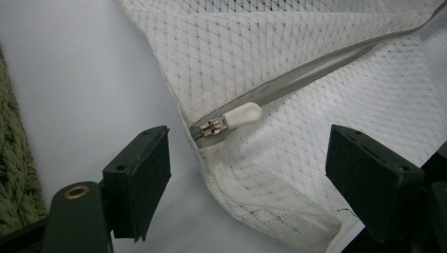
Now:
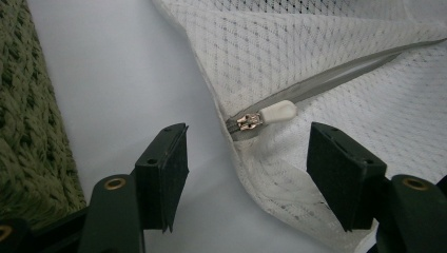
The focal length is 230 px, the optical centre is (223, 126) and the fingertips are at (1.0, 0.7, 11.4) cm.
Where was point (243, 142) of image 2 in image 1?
[207, 148]
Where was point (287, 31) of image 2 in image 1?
[251, 30]
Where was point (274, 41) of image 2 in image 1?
[238, 42]
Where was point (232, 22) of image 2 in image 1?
[194, 25]
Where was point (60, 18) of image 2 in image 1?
[27, 30]
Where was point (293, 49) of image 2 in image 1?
[258, 48]
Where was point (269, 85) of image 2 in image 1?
[234, 88]
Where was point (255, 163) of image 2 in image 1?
[224, 169]
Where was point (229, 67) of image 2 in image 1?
[191, 72]
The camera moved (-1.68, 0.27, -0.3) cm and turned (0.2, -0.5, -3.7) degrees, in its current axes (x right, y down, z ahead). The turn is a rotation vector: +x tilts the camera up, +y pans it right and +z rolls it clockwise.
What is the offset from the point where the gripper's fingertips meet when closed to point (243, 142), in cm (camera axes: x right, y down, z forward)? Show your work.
In image 1: (207, 148)
Lens distortion: small
Without the rotation = (207, 148) rotated by (-0.2, 0.5, 3.7) degrees = (208, 148)
Shift in x = 208 - 243 = -35 px
Pixels from centre = 208 - 223 = -15 px
Depth = (focal length * move right - pixels from centre * move ahead) / shift = (230 * (-1.68) - (-15) * (-0.3)) / (-35) = (-386.4 - 4.5) / (-35) = -390.9 / (-35) = 11.2 cm
Right of the camera = (x - centre x) * depth / focal length = (243 - 223) * 11.2 / 230 = 1.0 cm
Down from the camera = (y - centre y) * depth / focal length = (142 - 126) * 11.2 / 230 = 0.8 cm
From the fingertips = (right, down, depth) - fingertips = (1.0, 0.8, 11.2) - (1.0, 0.7, 11.4) = (0.0, 0.1, -0.2) cm
Would closing now pinch that exact spot? yes
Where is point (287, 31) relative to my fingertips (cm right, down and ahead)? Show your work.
In image 1: (251, 30)
Lens distortion: small
Without the rotation = (251, 30) rotated by (-0.2, 0.5, 3.7) degrees = (259, 33)
Shift in x = 259 - 287 = -28 px
Pixels from centre = 259 - 223 = 36 px
Depth = (focal length * move right - pixels from centre * move ahead) / shift = (230 * (-1.68) - 36 * (-0.3)) / (-28) = (-386.4 - (-10.8)) / (-28) = -375.6 / (-28) = 13.4 cm
Right of the camera = (x - centre x) * depth / focal length = (287 - 223) * 13.4 / 230 = 3.7 cm
Down from the camera = (y - centre y) * depth / focal length = (31 - 126) * 13.4 / 230 = -5.5 cm
From the fingertips = (right, down, depth) - fingertips = (3.7, -5.5, 13.4) - (1.0, 0.7, 11.4) = (2.7, -6.2, 2.0) cm
Would closing now pinch that exact spot? no
